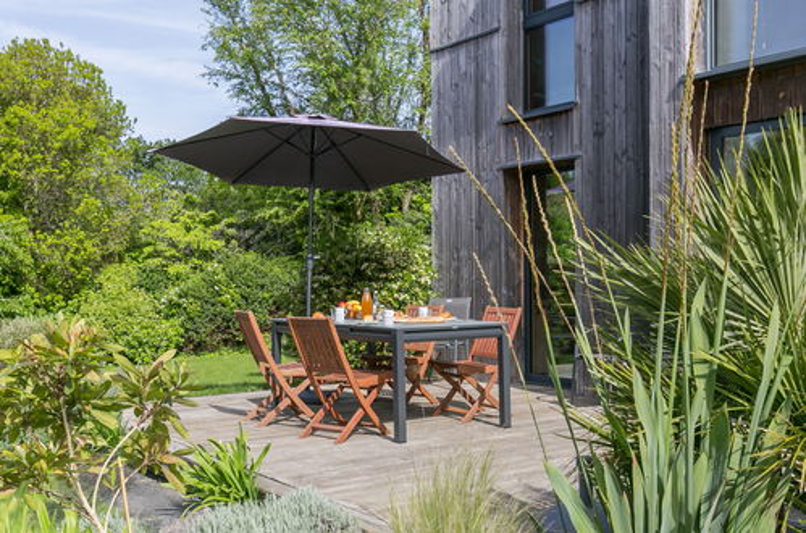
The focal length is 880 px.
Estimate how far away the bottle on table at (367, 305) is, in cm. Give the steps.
Edges: (366, 287), (367, 319)
Real span: about 27.3 cm
Span in the image = sqrt((367 - 366)^2 + (319 - 287)^2) = 32 px
Distance = focal length * real span / span in the image = 880 * 27.3 / 32 = 750.8 cm
